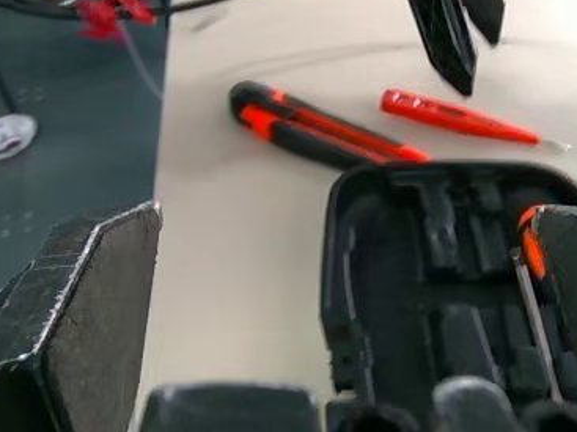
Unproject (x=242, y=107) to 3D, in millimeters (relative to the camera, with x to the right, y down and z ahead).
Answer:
(-29, -69, 394)

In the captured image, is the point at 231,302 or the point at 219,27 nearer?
the point at 231,302

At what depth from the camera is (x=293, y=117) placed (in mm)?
387

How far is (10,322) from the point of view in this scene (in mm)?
63

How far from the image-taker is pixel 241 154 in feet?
1.249

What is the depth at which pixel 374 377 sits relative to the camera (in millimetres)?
266

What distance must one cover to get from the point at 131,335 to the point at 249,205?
0.268 metres

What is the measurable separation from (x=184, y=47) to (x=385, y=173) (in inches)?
8.03

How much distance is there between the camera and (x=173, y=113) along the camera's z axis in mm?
407

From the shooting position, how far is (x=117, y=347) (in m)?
0.078

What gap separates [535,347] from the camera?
27.1 cm

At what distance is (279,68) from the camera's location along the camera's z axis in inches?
17.36

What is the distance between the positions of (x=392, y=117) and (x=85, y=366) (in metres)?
0.355

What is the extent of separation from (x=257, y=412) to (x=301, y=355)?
0.789ft

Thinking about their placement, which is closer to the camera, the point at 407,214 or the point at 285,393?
the point at 285,393

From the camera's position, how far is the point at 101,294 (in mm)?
74

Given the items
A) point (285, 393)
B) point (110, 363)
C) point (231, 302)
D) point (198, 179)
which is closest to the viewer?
point (285, 393)

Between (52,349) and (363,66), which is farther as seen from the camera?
(363,66)

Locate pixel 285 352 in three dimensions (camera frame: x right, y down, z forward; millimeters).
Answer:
(-2, 62, 288)

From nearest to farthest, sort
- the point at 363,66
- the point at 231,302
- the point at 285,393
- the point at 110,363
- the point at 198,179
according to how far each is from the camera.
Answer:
the point at 285,393, the point at 110,363, the point at 231,302, the point at 198,179, the point at 363,66

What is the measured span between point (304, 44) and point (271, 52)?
26 mm

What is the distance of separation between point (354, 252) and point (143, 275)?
222mm

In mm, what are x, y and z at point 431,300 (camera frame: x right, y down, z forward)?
(68, 40, 299)
